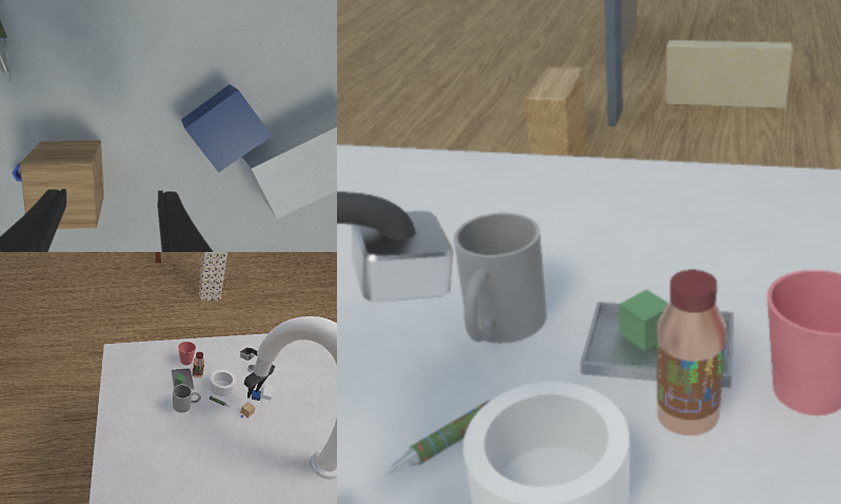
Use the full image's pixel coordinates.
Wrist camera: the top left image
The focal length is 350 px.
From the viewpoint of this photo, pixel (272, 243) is 23.0 centimeters away.
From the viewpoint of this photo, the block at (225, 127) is 18.7 centimeters away.
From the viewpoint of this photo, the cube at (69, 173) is 17.0 centimeters away.
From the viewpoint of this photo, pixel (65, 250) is 22.2 centimeters away.
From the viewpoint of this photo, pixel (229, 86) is 19.6 centimeters away.
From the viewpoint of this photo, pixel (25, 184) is 17.0 centimeters away.
